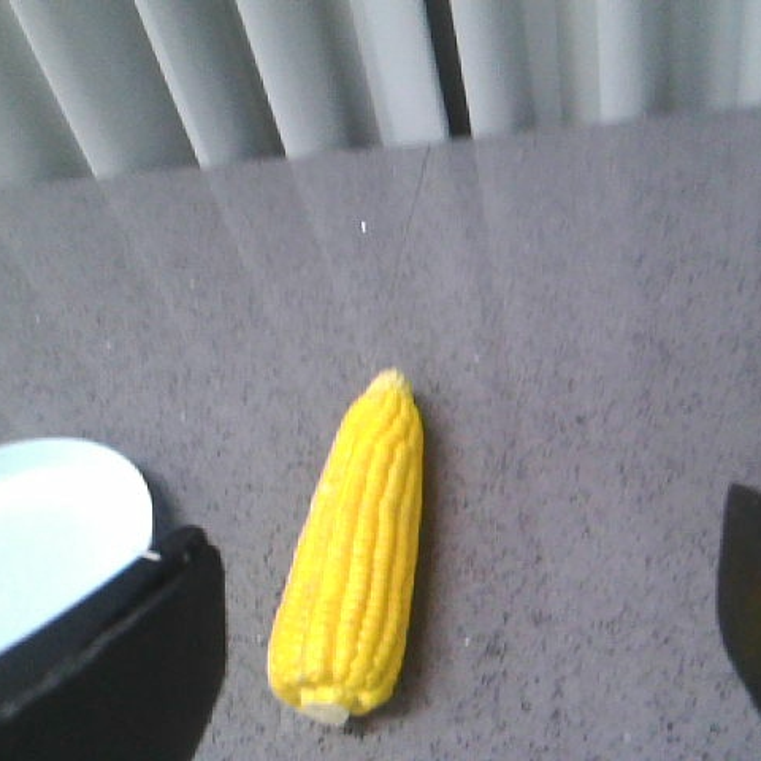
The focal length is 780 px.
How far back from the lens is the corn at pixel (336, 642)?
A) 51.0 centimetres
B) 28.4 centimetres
B
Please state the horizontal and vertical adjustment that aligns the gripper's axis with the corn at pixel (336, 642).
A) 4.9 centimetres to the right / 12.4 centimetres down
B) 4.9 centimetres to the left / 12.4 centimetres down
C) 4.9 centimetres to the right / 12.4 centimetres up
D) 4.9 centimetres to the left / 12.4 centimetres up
B
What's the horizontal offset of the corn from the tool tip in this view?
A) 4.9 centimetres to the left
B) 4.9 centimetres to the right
A
